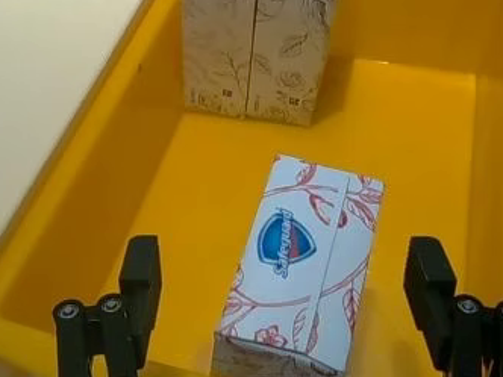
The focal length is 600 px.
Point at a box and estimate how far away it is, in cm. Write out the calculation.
Location: (287, 321)
Edges: (240, 263), (361, 289)
Size in the image = √((361 - 240)² + (289 - 263)²) = 124 px
Physical size ≈ 3.4 cm
Distance from the camera = focal length · physical size / size in the image = 600 · 3.4 / 124 = 16.5 cm
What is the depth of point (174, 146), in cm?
32.4
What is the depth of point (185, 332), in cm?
26.2
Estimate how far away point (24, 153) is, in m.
0.340
